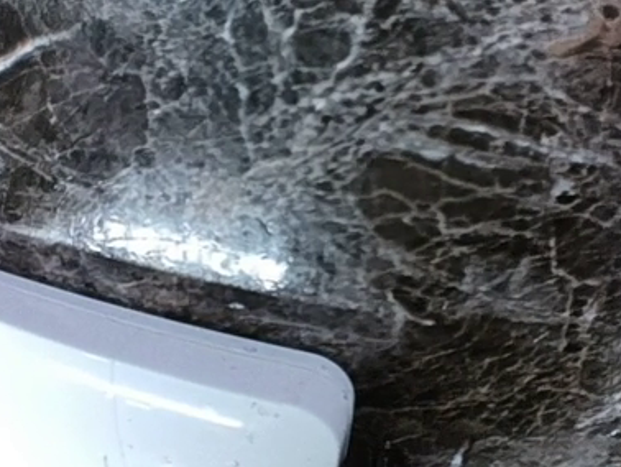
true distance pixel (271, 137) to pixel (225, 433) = 4.4 centimeters
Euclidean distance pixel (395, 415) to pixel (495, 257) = 3.4 centimeters
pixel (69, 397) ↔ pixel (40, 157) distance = 4.1 centimeters
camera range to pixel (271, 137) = 8.0 centimeters
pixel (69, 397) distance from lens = 8.6 centimeters
